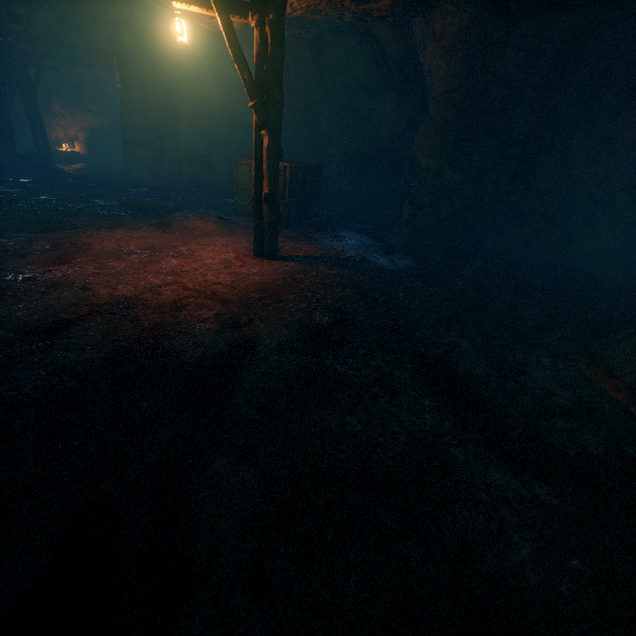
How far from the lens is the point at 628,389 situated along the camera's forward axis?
3.79 metres

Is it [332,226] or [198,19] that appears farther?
[332,226]

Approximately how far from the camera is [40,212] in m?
7.96

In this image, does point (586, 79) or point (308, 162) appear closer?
point (586, 79)

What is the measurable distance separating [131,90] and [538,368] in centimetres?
1507

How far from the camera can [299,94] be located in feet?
37.9

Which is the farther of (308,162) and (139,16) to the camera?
(308,162)

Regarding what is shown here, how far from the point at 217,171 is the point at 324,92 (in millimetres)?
5259

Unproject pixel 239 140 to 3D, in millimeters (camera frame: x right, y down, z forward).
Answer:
(-3337, -7587, 13602)

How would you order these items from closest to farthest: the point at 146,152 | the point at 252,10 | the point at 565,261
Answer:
the point at 252,10
the point at 565,261
the point at 146,152

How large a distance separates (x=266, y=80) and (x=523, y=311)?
19.8ft

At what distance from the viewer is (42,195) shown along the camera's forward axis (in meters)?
10.3

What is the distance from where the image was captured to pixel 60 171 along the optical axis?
14664 millimetres

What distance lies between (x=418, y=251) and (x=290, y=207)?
4067mm

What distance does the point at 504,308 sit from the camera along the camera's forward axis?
19.0 ft

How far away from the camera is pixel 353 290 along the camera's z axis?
6012mm

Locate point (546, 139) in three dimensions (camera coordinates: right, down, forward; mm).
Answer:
(5623, -4398, 7840)

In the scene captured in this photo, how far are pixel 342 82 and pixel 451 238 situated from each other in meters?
7.08

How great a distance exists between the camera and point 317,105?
38.5 feet

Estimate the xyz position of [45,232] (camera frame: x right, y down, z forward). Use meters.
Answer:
(-6.12, -1.93, 7.14)

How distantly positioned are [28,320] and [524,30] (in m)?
9.46

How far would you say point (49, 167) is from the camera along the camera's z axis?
595 inches

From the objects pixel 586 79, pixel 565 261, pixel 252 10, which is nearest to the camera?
pixel 252 10
